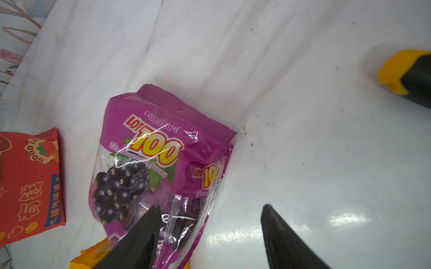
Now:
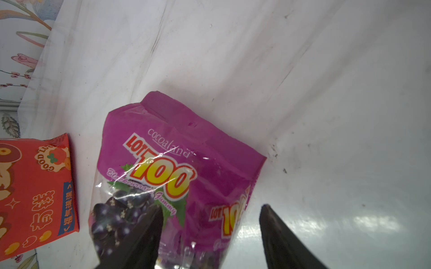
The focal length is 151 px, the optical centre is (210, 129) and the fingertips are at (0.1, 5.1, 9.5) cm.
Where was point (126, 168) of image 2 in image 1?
[126, 141]
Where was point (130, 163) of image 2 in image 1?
[130, 137]
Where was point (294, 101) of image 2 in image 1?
[258, 91]
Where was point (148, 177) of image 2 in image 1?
[144, 149]
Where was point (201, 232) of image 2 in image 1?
[186, 185]
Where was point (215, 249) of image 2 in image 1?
[197, 196]
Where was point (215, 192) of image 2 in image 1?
[198, 157]
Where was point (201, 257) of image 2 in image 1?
[185, 201]
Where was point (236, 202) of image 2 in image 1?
[214, 164]
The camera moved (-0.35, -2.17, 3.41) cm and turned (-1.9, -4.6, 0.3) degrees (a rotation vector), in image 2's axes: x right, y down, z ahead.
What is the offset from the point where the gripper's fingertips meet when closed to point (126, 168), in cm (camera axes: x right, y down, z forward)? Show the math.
In image 1: (126, 141)
Lens distortion: small
Corrected for the turn = (126, 141) rotated by (1.9, 4.6, -0.3) degrees = (141, 136)
Parallax in y = 136 - 168 = -32 px
Pixels from centre = 136 - 129 = 7 px
Depth = (focal length * move down - pixels from centre * move ahead) / parallax = (151 * (-2.17) - 7 * 3.41) / (-32) = (-327.67 - 23.87) / (-32) = -351.54 / (-32) = 11.0 cm
Right of the camera = (x - centre x) * depth / focal length = (126 - 210) * 11.0 / 151 = -6.1 cm
Down from the camera = (y - centre y) * depth / focal length = (168 - 129) * 11.0 / 151 = 2.8 cm
From the fingertips = (right, down, depth) - fingertips = (-6.1, 2.8, 11.0) - (0.1, 5.1, 9.5) = (-6.2, -2.3, 1.5) cm
If I closed now, would that point be between the fingertips? no
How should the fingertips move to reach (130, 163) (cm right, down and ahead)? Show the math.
In image 1: (130, 137)
Lens distortion: small
Corrected for the turn = (130, 137) rotated by (1.9, 4.6, -0.3) degrees = (145, 132)
Parallax in y = 132 - 163 = -31 px
Pixels from centre = 132 - 129 = 3 px
Depth = (focal length * move down - pixels from centre * move ahead) / parallax = (151 * (-2.17) - 3 * 3.41) / (-31) = (-327.67 - 10.23) / (-31) = -337.9 / (-31) = 10.9 cm
Right of the camera = (x - centre x) * depth / focal length = (130 - 210) * 10.9 / 151 = -5.8 cm
Down from the camera = (y - centre y) * depth / focal length = (163 - 129) * 10.9 / 151 = 2.5 cm
From the fingertips = (right, down, depth) - fingertips = (-5.8, 2.5, 10.9) - (0.1, 5.1, 9.5) = (-5.9, -2.6, 1.4) cm
If I closed now, would that point be between the fingertips? no
